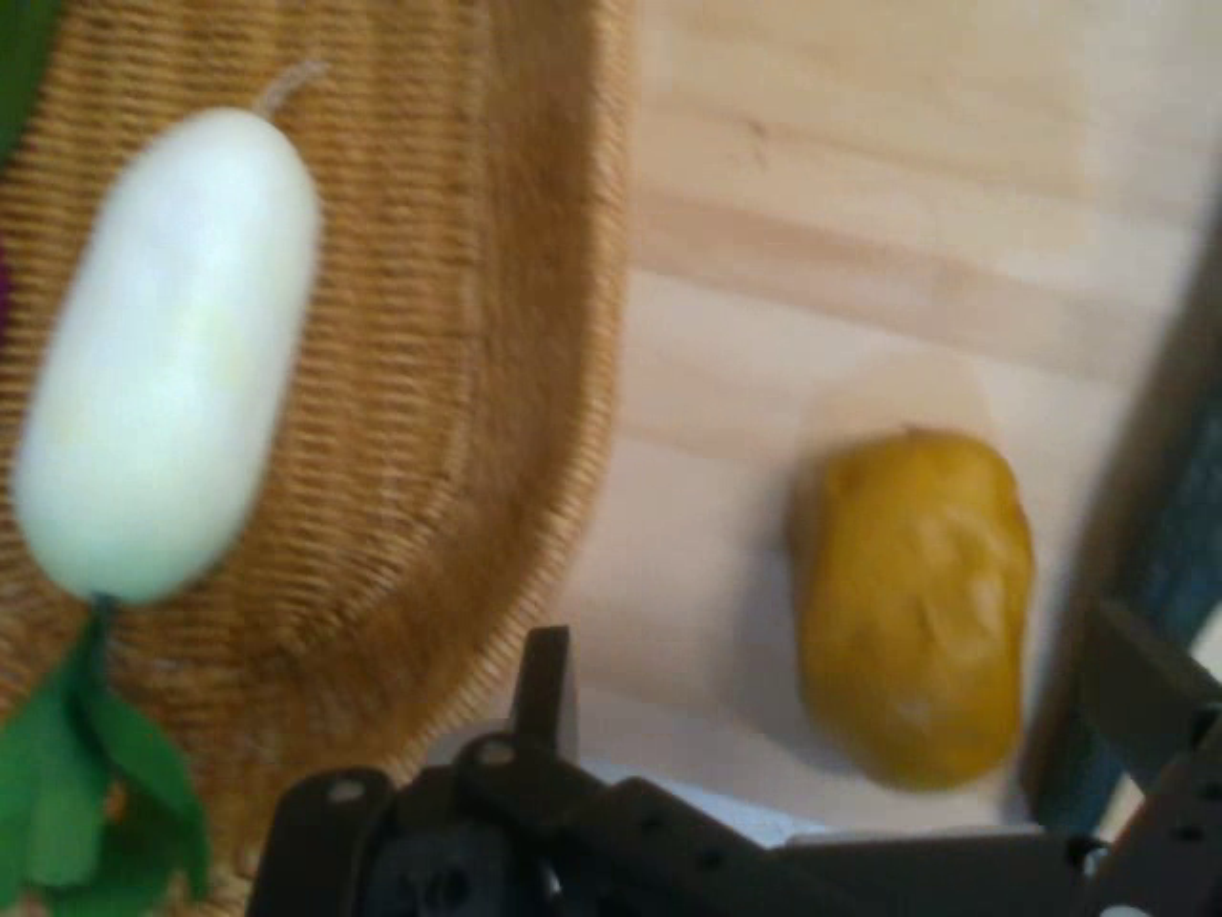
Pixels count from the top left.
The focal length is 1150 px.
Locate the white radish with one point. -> x=170, y=356
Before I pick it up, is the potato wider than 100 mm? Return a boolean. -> False
